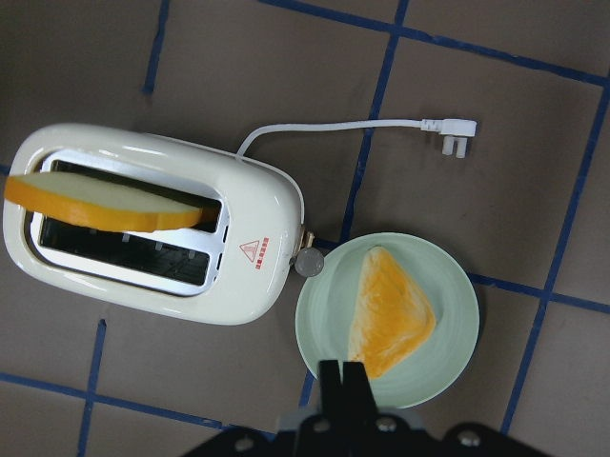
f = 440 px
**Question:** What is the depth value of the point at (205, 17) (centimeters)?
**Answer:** 46.8 cm

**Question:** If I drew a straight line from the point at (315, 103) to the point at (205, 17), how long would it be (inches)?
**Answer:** 5.8 in

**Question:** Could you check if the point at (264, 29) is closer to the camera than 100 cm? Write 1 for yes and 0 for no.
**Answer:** 1

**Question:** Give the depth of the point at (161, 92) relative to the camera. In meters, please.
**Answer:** 0.478 m

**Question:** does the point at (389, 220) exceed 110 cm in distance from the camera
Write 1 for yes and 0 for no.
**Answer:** 0

